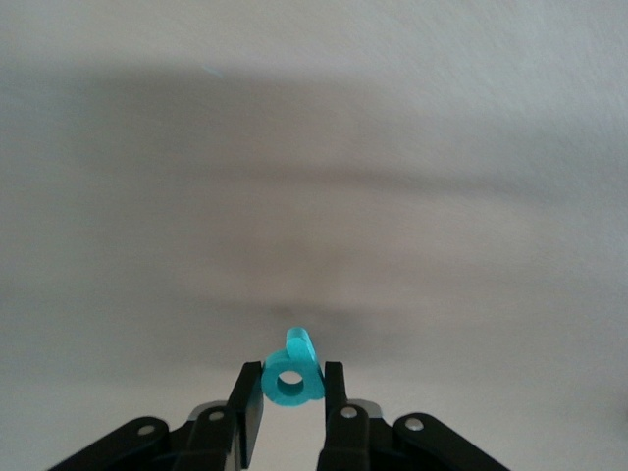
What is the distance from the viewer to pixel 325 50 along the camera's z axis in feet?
0.413

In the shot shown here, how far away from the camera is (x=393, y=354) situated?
175 mm

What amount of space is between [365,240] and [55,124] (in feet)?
0.401

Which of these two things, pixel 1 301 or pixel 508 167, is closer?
pixel 508 167

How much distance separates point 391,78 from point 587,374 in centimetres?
16.6

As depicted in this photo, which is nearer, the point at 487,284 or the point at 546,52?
the point at 546,52

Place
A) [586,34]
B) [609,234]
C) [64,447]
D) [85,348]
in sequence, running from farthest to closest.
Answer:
1. [64,447]
2. [85,348]
3. [609,234]
4. [586,34]

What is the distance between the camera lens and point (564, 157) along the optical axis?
14.0cm

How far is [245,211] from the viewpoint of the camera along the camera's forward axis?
0.148m

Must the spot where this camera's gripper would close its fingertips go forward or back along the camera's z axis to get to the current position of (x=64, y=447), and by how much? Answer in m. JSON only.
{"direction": "forward", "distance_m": 0.036}

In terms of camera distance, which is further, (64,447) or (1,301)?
(64,447)

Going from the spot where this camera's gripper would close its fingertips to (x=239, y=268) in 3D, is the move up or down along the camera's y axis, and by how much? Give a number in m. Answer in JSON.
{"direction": "up", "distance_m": 0.050}

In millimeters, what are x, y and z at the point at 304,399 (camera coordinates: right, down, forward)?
(-5, 63, 149)

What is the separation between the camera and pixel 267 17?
122mm

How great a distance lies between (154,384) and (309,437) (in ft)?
0.272

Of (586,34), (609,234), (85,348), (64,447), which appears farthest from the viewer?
(64,447)

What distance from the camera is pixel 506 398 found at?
0.186m

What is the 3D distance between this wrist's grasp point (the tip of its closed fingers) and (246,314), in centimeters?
3.6

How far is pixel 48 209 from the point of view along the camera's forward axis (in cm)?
14.8

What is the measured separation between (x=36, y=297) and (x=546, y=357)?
0.231 metres

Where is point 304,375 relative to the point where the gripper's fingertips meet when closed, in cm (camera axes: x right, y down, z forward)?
(0.6, -1.0, -1.8)

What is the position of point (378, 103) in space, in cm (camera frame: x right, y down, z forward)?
(2.1, -4.8, 13.3)

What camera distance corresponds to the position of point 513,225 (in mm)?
150

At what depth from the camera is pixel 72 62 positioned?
0.418 feet

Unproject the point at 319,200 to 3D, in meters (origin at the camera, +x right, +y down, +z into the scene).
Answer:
(0.001, -0.015, 0.146)

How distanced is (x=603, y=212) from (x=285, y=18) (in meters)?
0.140
